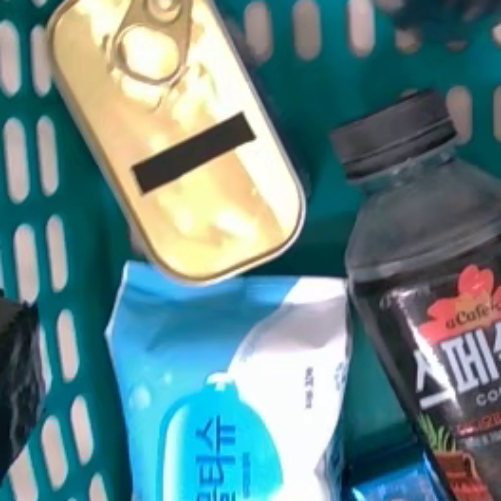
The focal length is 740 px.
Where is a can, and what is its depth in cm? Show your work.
Location: (156, 84)
Endpoints: (100, 162), (256, 84)
Span in the image = sqrt((256 - 100)**2 + (162 - 84)**2) = 174 px
True span ~ 5.7 cm
Depth = focal length * true span / span in the image = 740 * 5.7 / 174 = 24.2 cm
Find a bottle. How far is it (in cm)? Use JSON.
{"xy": [452, 270], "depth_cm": 22.5}
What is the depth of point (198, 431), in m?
0.253
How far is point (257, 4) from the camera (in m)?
0.276
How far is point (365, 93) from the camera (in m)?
0.281
